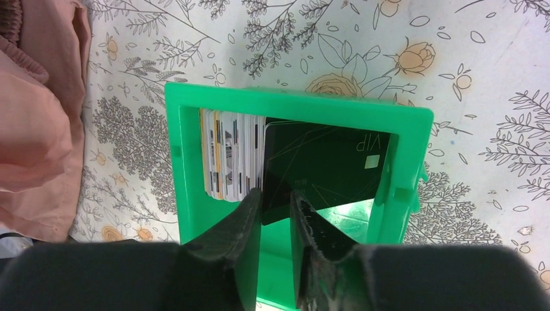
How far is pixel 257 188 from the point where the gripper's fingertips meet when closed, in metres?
0.014

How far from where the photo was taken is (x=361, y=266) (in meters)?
0.033

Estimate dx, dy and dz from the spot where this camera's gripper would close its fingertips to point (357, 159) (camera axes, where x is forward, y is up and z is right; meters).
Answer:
(0.008, 0.018, 0.045)

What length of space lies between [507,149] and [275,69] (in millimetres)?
150

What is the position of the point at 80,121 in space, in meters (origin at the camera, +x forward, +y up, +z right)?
(0.272, 0.036, -0.193)

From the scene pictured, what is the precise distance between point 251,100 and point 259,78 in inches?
3.09

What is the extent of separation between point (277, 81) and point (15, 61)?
0.727ft

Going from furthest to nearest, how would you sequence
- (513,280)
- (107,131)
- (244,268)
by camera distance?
(107,131)
(244,268)
(513,280)

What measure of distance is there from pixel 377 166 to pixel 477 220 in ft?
0.264

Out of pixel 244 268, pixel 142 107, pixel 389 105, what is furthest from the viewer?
pixel 142 107

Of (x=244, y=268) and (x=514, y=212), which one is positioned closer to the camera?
(x=244, y=268)

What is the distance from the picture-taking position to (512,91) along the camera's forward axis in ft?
0.497

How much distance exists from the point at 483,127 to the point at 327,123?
107mm

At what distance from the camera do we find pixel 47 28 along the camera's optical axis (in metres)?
0.242

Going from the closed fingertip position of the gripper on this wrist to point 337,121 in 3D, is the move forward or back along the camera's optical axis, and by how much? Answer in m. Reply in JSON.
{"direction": "back", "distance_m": 0.031}

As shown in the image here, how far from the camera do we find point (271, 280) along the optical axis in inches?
8.57

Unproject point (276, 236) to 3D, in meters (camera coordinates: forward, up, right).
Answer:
(0.236, -0.066, -0.001)

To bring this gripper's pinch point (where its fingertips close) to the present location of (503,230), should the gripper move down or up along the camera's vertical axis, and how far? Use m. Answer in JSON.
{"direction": "down", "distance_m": 0.028}

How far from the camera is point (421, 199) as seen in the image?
189mm

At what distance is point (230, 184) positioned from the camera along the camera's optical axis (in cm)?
15.3

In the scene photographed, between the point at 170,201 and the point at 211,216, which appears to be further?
the point at 170,201

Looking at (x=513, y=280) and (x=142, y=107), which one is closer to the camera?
(x=513, y=280)

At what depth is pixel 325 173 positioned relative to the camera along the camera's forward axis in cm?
15.1

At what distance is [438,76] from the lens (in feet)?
0.528

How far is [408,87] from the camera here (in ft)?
0.552

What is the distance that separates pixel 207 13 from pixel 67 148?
184mm

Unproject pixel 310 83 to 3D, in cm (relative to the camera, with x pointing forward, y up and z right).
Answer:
(18.8, 5.0, 2.2)
